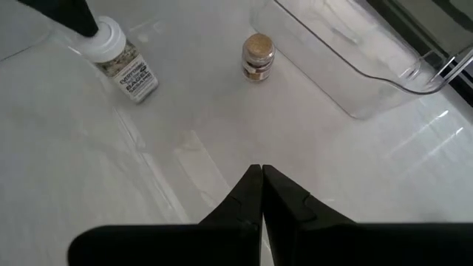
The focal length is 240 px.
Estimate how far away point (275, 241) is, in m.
0.081
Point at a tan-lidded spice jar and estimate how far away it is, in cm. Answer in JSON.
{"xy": [259, 46], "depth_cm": 28.1}
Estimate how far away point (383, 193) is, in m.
0.296
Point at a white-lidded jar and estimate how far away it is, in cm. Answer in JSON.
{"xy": [107, 49], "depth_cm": 22.2}
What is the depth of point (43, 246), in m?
0.273
